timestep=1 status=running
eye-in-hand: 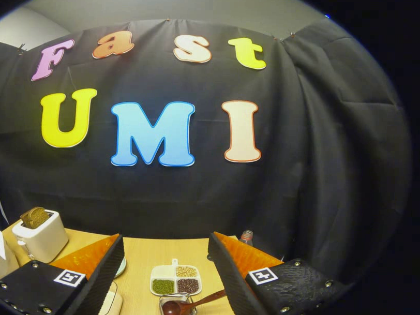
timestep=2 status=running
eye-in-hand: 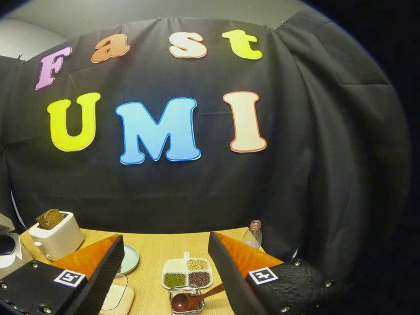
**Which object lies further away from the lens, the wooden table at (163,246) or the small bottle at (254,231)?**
The wooden table

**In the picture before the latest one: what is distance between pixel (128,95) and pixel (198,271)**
79.9 centimetres

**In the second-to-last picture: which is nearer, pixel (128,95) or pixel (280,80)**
Pixel (128,95)

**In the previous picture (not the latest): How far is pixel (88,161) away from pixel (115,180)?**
15.0 centimetres

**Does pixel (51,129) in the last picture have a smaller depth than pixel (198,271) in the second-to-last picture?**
Nope

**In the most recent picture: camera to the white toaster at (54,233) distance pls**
29.7 centimetres

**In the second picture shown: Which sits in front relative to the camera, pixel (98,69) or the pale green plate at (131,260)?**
The pale green plate at (131,260)

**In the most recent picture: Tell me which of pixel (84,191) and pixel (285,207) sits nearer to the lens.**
Pixel (84,191)

